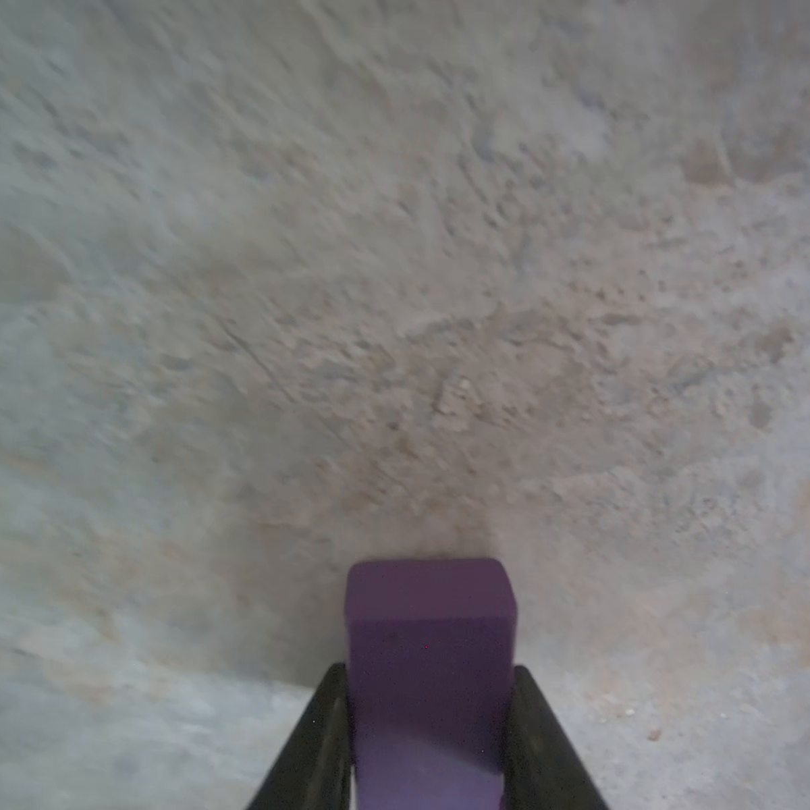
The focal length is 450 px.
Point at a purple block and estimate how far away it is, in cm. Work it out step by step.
Pixel: (427, 611)
Opposite edges: (348, 684), (511, 684)
Size in pixels = 511 − 348 = 163 px
Actual size ≈ 2.7 cm
Distance = focal length × actual size / size in pixels = 450 × 2.7 / 163 = 7.5 cm
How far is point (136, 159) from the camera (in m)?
0.060
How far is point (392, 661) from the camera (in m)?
0.073
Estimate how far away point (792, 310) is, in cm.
7.9
